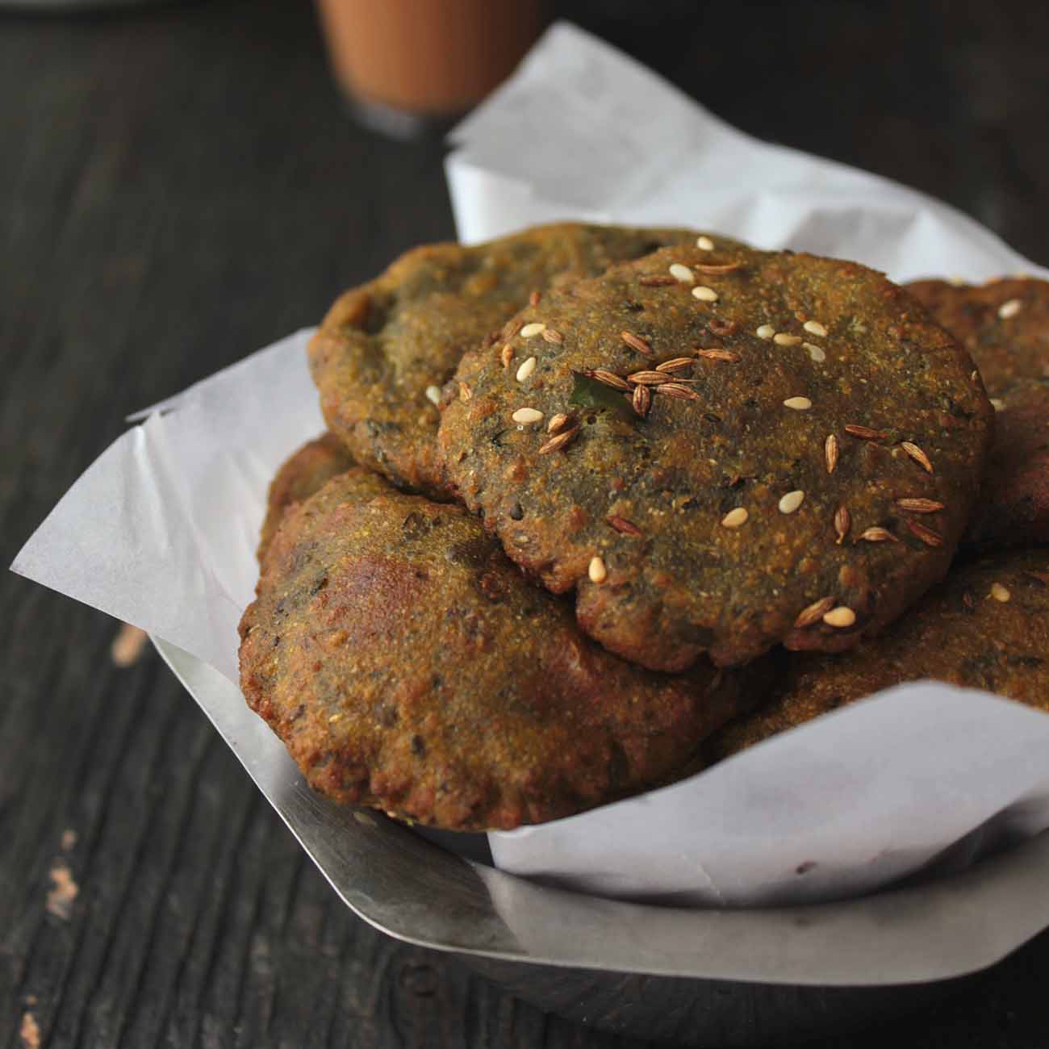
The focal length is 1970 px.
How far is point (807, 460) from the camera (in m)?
0.243
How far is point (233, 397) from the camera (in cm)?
31.5
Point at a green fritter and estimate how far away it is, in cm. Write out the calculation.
Location: (725, 451)
Opposite edges: (444, 447), (981, 455)
Span in pixels = √((981 - 444)² + (455 - 447)²) = 537 px
Actual span ≈ 6.7 cm
Depth = focal length · actual span / span in pixels = 1970 · 6.7 / 537 = 24.6 cm
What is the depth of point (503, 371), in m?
0.255
